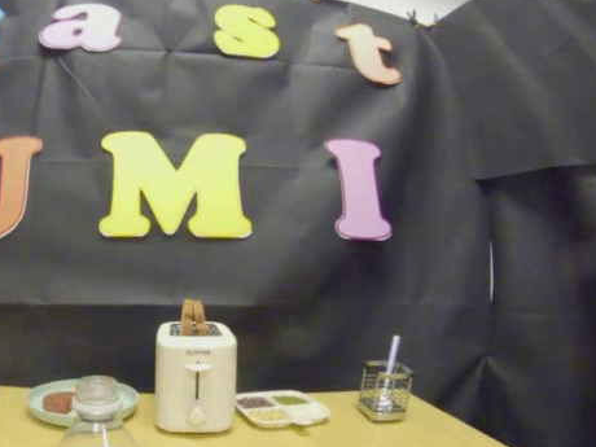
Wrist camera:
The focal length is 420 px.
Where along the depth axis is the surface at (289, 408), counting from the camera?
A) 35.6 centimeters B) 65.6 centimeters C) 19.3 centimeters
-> B
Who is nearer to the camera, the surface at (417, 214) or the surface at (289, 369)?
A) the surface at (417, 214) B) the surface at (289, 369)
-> B
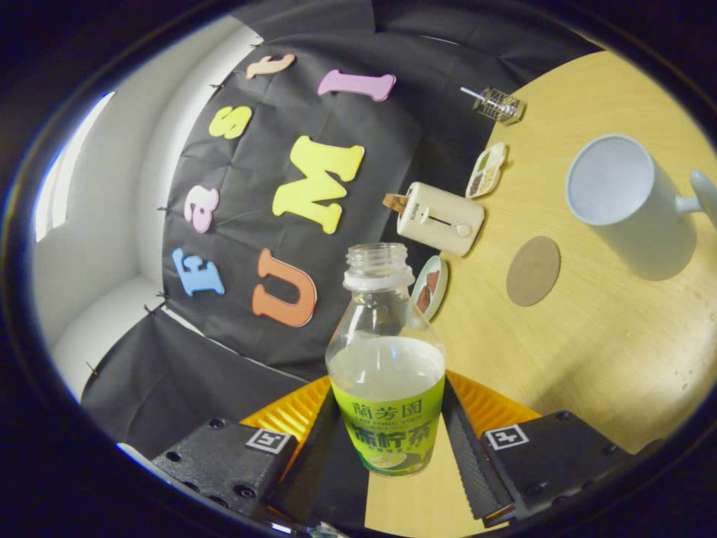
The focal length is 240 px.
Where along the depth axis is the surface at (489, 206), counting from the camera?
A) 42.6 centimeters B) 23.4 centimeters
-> A
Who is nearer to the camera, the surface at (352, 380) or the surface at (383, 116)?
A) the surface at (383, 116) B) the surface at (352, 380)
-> B
